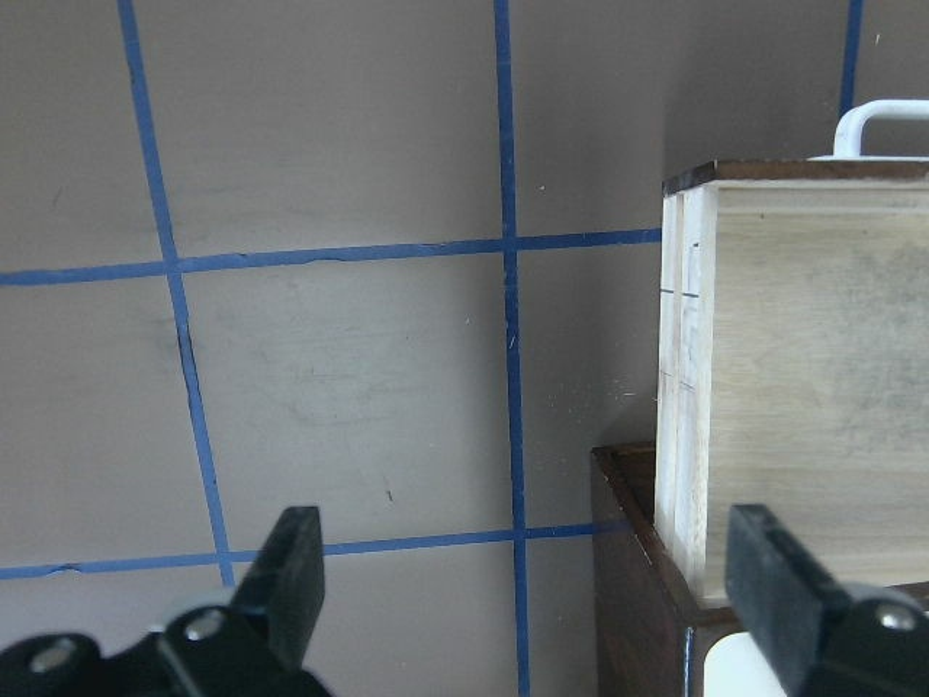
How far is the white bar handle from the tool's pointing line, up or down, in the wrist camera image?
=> up: 11.9 centimetres
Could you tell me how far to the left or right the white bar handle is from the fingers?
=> right: 20.1 centimetres
